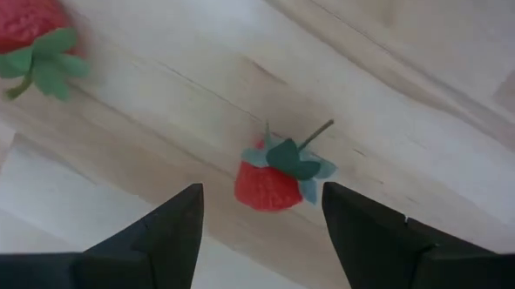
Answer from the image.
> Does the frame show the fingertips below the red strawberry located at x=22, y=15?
yes
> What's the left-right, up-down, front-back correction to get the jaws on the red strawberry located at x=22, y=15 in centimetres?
left: 8.9, up: 6.4, forward: 1.6
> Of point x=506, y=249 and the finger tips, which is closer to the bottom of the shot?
point x=506, y=249
